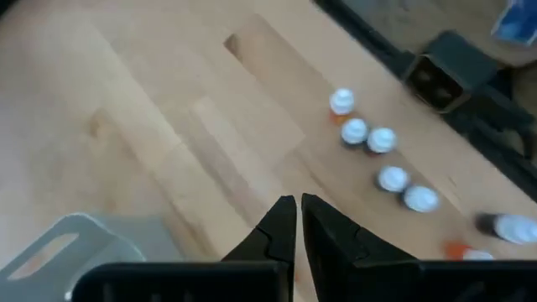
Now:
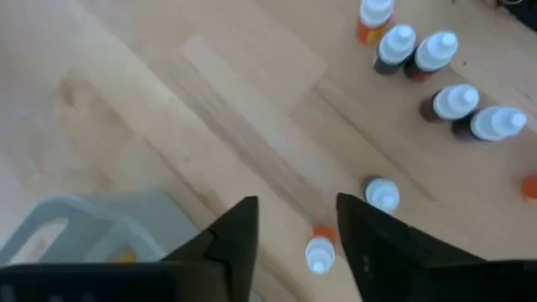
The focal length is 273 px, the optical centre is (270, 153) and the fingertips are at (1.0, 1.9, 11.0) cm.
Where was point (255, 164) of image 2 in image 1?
[239, 206]
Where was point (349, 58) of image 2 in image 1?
[321, 133]
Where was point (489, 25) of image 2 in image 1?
[427, 126]
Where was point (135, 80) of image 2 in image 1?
[152, 125]
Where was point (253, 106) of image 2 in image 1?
[244, 159]
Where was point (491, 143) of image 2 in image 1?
[420, 213]
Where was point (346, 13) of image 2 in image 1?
[320, 100]
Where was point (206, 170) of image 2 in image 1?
[198, 206]
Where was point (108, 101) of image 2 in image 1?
[126, 138]
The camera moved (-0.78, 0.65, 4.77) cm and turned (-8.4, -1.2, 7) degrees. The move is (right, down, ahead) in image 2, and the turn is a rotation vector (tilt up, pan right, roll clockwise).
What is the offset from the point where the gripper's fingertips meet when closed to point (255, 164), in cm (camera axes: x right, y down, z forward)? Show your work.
Same point in image 1: (239, 206)
Lens distortion: small
Corrected for the turn = (239, 206) rotated by (8.4, 1.2, -7) degrees = (249, 168)
Parallax in x = 249 - 255 = -6 px, too small to triangulate
Estimated depth: about 19.9 cm
Right of the camera = (x - centre x) * depth / focal length = (255 - 270) * 19.9 / 273 = -1.1 cm
Down from the camera = (y - centre y) * depth / focal length = (164 - 153) * 19.9 / 273 = 0.8 cm
From the fingertips = (right, down, depth) - fingertips = (-1.1, 0.8, 19.9) - (1.0, 1.9, 11.0) = (-2.1, -1.1, 8.9) cm
Would the fingertips close on that exact spot? no
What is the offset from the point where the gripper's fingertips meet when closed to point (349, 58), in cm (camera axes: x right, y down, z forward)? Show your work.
Same point in image 1: (321, 133)
Lens distortion: small
Corrected for the turn = (321, 133) rotated by (8.4, 1.2, -7) degrees = (323, 85)
Parallax in y = 85 - 58 = 27 px
Pixels from centre = 85 - 153 = -68 px
Depth = (focal length * move down - pixels from centre * move ahead) / parallax = (273 * 0.65 - (-68) * 4.77) / 27 = (177.45 - (-324.36)) / 27 = 501.81 / 27 = 18.6 cm
Right of the camera = (x - centre x) * depth / focal length = (349 - 270) * 18.6 / 273 = 5.4 cm
Down from the camera = (y - centre y) * depth / focal length = (58 - 153) * 18.6 / 273 = -6.5 cm
From the fingertips = (right, down, depth) - fingertips = (5.4, -6.5, 18.6) - (1.0, 1.9, 11.0) = (4.4, -8.4, 7.6) cm
Would the fingertips close on that exact spot? no
